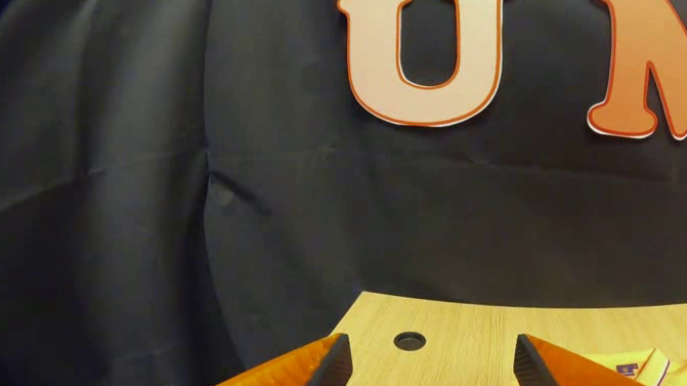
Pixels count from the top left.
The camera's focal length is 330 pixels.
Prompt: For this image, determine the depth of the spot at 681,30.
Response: About 235mm.

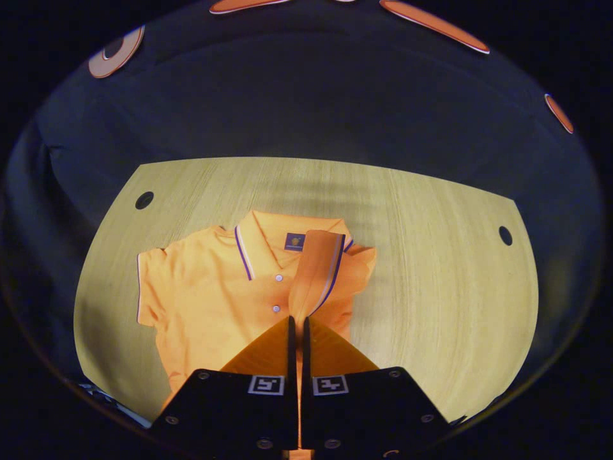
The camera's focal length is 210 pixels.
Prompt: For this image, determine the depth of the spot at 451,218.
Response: About 348mm.

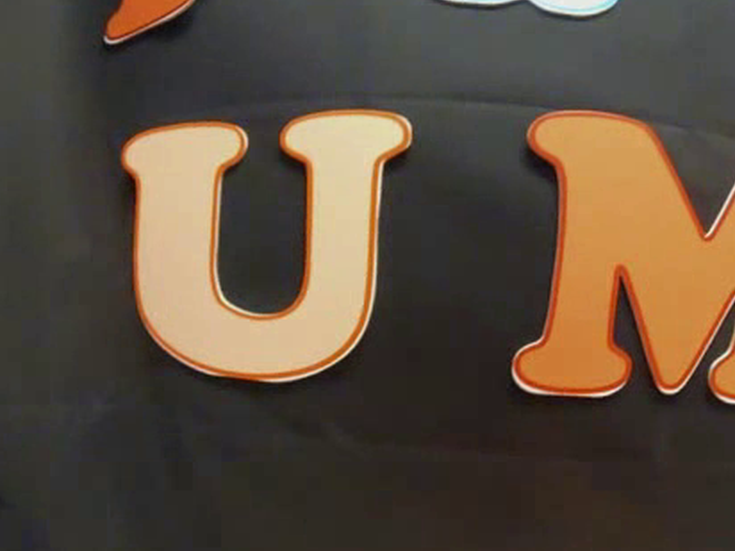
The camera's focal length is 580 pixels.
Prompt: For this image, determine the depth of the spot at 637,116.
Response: About 546mm.

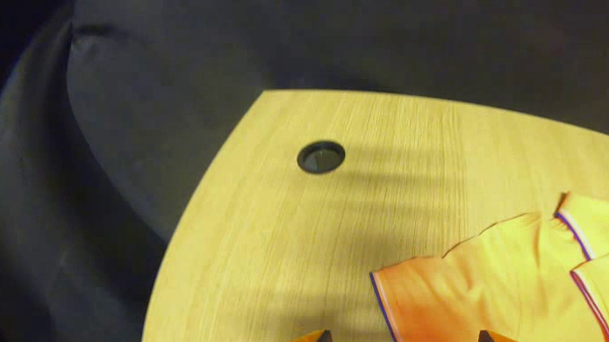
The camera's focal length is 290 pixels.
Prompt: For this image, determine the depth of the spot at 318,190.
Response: About 311mm.

